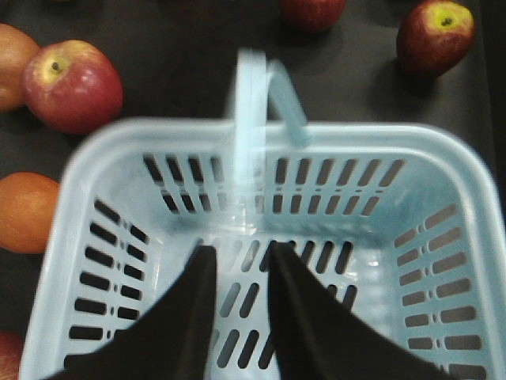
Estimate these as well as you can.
- If the gripper slid straight sideways into the red apple, which side of the red apple, as the camera sees it, would not take the hit, right or left?
- Left
- Should an alarm that triggers when the red apple is right of the gripper in the camera view stay silent?
- Yes
